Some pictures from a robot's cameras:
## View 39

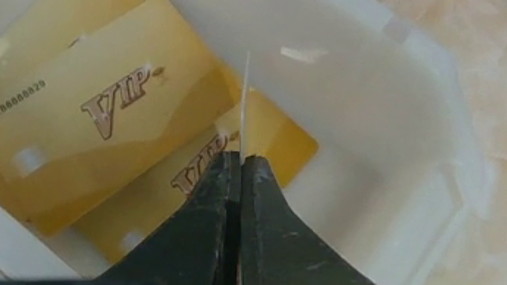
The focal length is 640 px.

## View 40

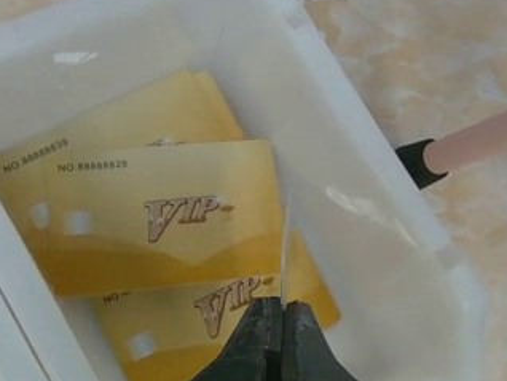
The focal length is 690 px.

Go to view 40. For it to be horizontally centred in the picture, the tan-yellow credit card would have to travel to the right.
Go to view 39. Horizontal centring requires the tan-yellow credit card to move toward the right.
